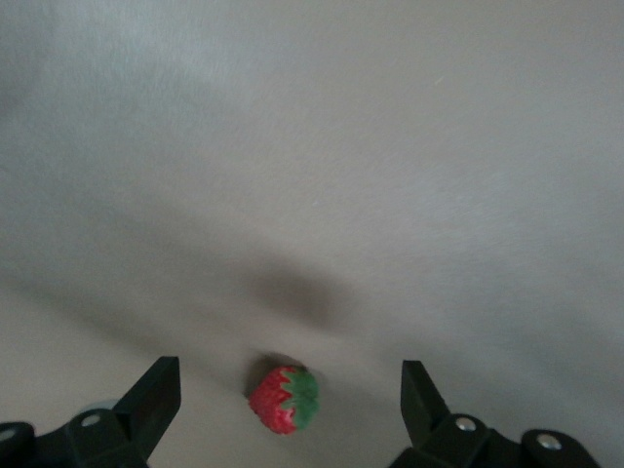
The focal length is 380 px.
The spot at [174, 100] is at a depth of 18 centimetres.
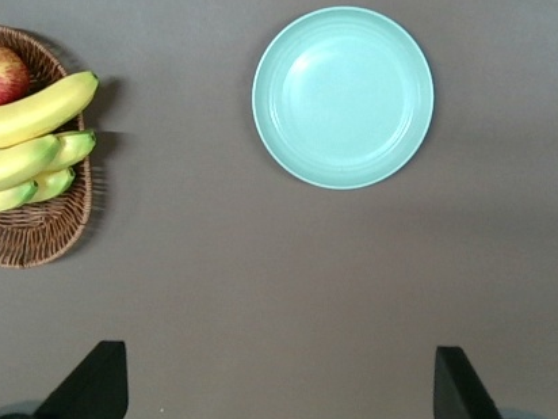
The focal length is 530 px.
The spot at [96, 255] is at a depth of 67 centimetres.
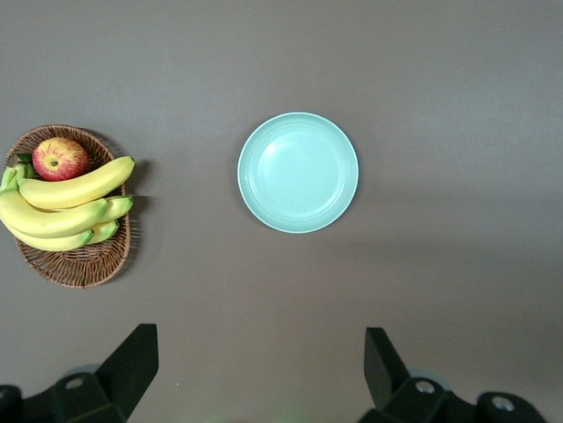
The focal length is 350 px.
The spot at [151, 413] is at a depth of 70 centimetres.
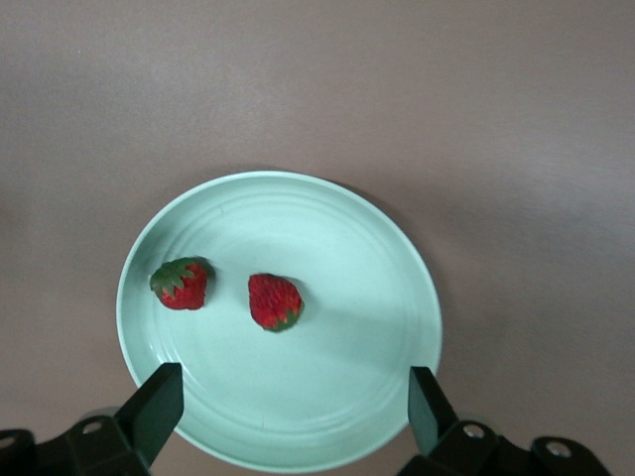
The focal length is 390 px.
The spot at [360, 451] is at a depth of 25 centimetres.
